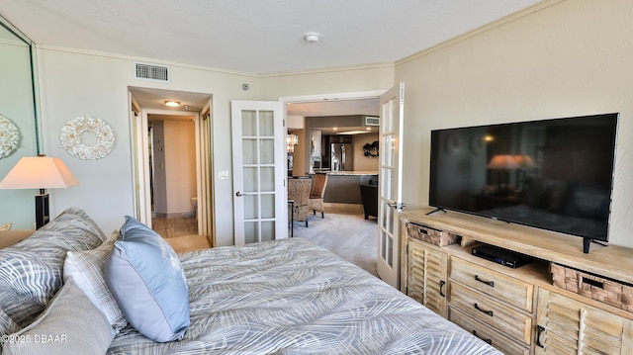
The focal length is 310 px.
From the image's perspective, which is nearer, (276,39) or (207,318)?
(207,318)

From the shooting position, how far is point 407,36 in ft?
8.66

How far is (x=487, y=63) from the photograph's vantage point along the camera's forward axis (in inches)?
96.3

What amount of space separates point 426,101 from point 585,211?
5.53 ft

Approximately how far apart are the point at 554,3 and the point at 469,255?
1.74m

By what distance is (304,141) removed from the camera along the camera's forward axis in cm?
841

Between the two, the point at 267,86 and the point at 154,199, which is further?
the point at 154,199

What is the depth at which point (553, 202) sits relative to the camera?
5.92 feet

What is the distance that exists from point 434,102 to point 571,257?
5.87ft

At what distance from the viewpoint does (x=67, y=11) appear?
2.21 metres

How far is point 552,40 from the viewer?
6.64 ft

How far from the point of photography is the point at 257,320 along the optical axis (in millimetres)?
1195

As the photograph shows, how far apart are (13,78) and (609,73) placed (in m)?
4.25

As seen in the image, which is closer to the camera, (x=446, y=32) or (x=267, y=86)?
(x=446, y=32)

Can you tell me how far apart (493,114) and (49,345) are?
276 centimetres

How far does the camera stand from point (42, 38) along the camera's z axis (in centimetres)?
273

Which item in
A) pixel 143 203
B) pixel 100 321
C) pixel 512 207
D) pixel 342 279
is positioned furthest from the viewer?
pixel 143 203

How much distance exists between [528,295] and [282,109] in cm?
307

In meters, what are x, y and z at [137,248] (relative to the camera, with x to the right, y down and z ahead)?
(-0.62, 0.25, 1.08)

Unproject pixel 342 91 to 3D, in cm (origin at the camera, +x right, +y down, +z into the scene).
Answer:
(31, -101, 362)

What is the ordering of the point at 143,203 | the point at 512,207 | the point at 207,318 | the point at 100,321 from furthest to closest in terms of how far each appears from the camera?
1. the point at 143,203
2. the point at 512,207
3. the point at 207,318
4. the point at 100,321

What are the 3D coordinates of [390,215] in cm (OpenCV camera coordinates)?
(78, 40, 325)

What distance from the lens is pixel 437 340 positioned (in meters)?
1.07
